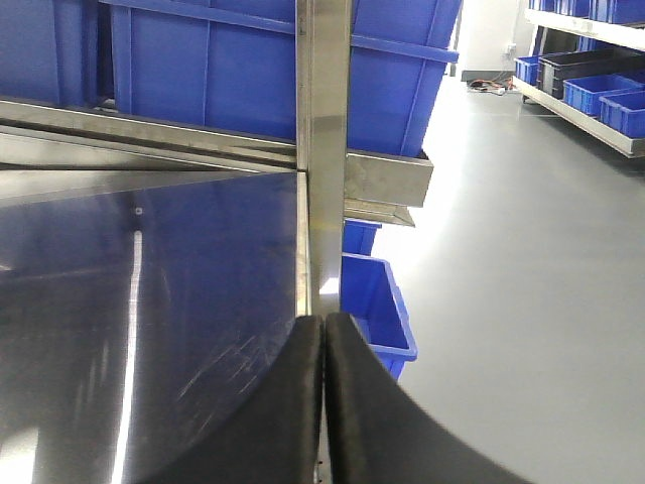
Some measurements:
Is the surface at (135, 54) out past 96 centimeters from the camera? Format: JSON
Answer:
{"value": false}
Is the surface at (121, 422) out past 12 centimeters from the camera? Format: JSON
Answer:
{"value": true}
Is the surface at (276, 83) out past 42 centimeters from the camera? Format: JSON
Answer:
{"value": true}
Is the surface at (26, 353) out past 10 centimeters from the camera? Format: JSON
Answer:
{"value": true}
